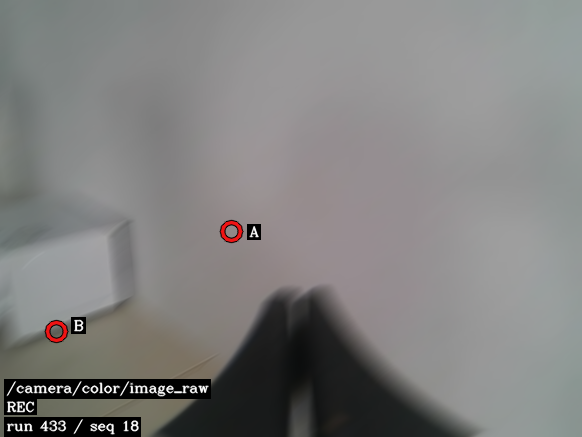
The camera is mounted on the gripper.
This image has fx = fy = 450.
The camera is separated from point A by 91 centimetres.
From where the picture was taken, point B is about 120 centimetres away.
